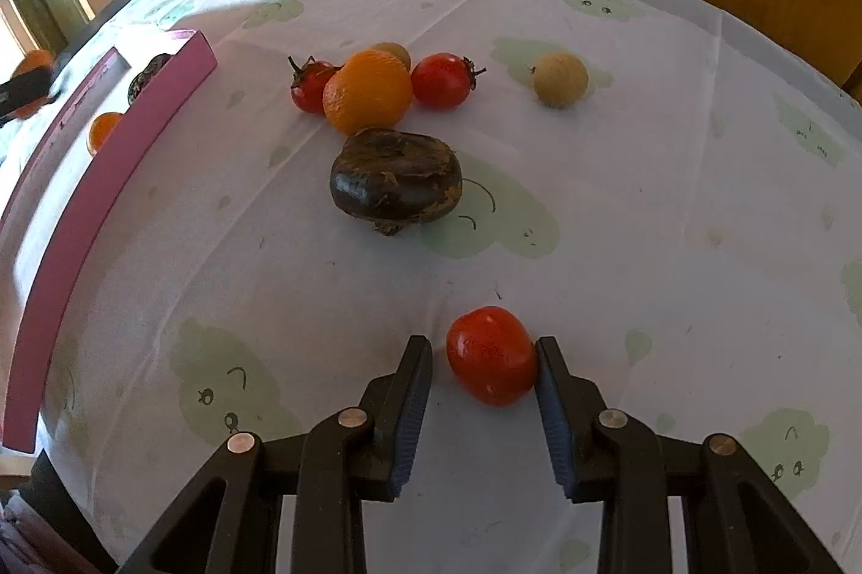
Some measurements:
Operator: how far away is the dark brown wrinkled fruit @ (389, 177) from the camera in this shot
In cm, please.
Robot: 11.6
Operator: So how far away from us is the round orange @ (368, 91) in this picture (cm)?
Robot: 13.4
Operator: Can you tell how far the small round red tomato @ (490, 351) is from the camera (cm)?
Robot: 10.5
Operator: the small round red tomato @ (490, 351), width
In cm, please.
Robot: 2.5
